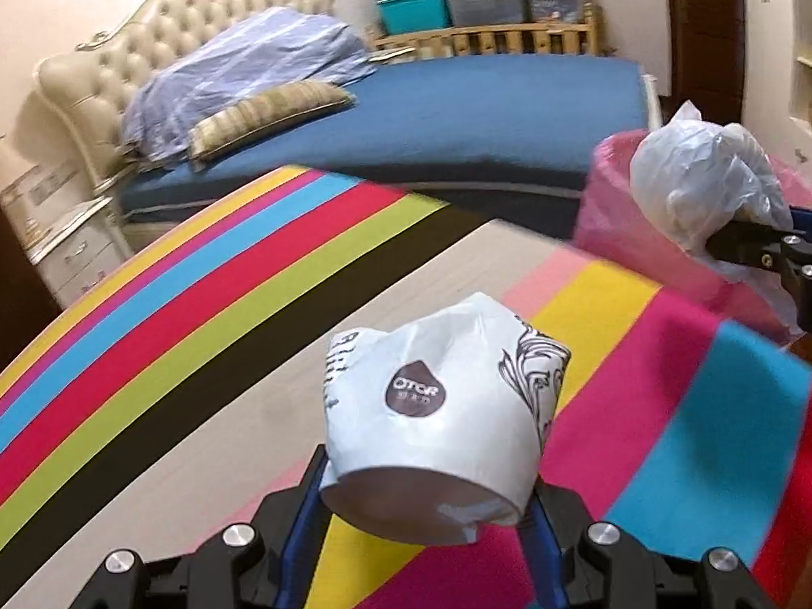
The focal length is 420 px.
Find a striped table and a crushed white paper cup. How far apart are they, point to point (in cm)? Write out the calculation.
Striped table: pixel (150, 339), depth ≈ 26.2 cm
Crushed white paper cup: pixel (435, 432), depth ≈ 7.7 cm
Offset across the image ≈ 20.4 cm
Depth offset = 26.2 - 7.7 = 18.5 cm
Total distance = √(offset across the image² + depth offset²) = √(20.4² + 18.5²) = 27.5 cm
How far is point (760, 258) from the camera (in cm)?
12.3
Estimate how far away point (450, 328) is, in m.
0.095
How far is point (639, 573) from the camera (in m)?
0.062
